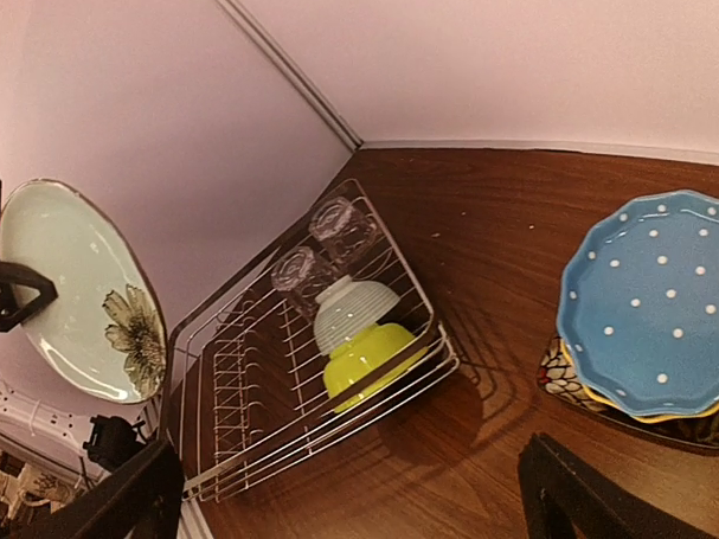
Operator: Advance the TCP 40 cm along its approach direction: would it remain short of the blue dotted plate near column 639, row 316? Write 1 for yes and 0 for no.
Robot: 0
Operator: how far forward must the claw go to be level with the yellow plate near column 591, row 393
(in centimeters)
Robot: 12.9 cm
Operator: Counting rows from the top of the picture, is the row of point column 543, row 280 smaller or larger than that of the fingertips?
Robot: smaller
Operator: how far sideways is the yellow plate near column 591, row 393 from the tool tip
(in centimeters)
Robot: 18.7 cm right
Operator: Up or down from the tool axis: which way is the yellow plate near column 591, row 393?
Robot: down
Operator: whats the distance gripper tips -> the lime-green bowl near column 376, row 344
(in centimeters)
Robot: 26.2 cm
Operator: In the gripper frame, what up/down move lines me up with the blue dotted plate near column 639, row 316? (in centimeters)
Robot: 6.5 cm down
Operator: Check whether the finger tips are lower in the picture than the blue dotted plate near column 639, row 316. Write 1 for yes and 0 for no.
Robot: 1
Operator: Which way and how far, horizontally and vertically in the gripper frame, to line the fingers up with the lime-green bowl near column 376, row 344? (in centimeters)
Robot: 2.5 cm right, then 12.8 cm down
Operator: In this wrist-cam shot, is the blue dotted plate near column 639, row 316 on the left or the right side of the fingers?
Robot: right
